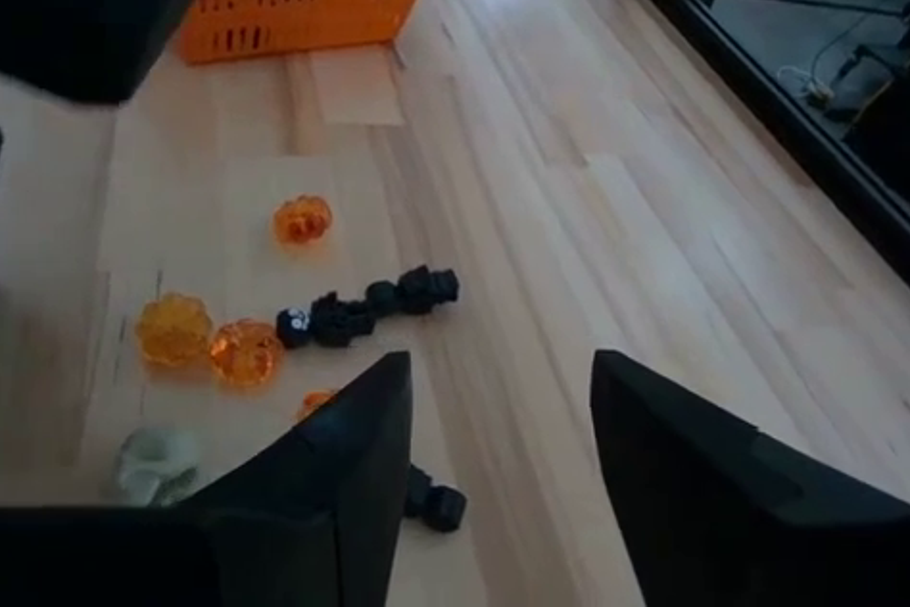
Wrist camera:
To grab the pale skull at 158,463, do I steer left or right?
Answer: Left.
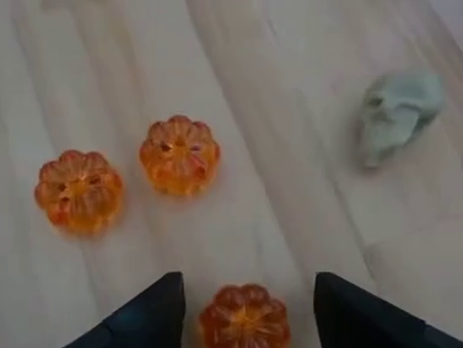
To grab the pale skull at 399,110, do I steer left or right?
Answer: Right.
